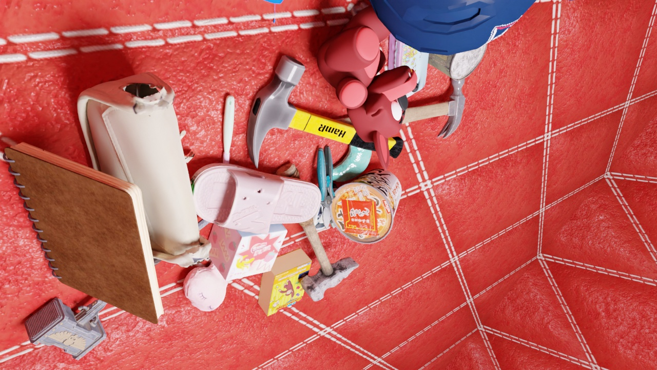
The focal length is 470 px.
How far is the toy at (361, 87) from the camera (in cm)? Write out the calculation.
Edge pixels: (318, 51), (388, 162)
Actual span ≈ 19.0 cm
Apparent span = √((388 − 318)² + (162 − 51)²) = 131 px
Distance = focal length × actual span ÷ apparent span = 470 × 19.0 ÷ 131 = 68.2 cm
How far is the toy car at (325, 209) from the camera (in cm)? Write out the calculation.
Edge pixels: (326, 185), (329, 227)
Actual span ≈ 8.2 cm
Apparent span = √((329 − 326)² + (227 − 185)²) = 42 px
Distance = focal length × actual span ÷ apparent span = 470 × 8.2 ÷ 42 = 91.8 cm
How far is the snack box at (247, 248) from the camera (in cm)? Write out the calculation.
Edge pixels: (208, 238), (284, 238)
Actual span ≈ 12.8 cm
Apparent span = 284 − 208 = 76 px
Distance = focal length × actual span ÷ apparent span = 470 × 12.8 ÷ 76 = 79.2 cm
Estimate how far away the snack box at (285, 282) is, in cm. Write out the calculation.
Edge pixels: (301, 249), (268, 316)
Actual span ≈ 15.6 cm
Apparent span = √((301 − 268)² + (316 − 249)²) = 75 px
Distance = focal length × actual span ÷ apparent span = 470 × 15.6 ÷ 75 = 97.8 cm
